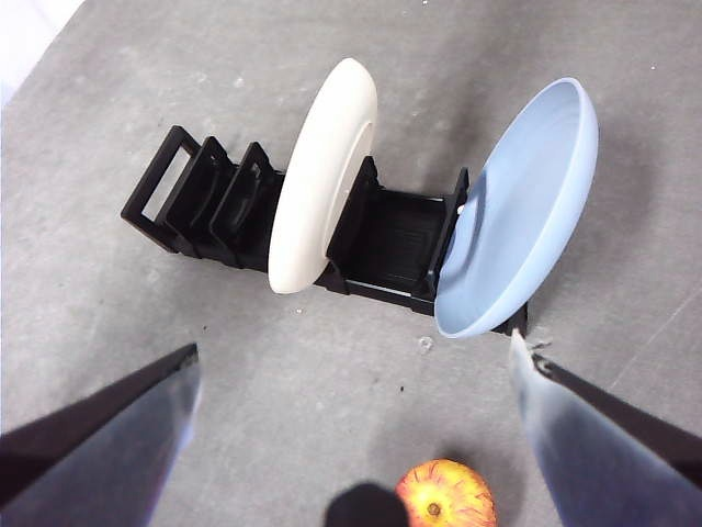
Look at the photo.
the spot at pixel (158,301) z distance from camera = 0.537 meters
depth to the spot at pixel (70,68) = 0.787 meters
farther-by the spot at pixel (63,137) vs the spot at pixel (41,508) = 0.639 meters
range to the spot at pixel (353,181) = 0.433 meters
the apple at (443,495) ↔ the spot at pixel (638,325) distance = 0.205 meters
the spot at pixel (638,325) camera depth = 0.391 meters
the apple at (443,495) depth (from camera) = 0.322 meters
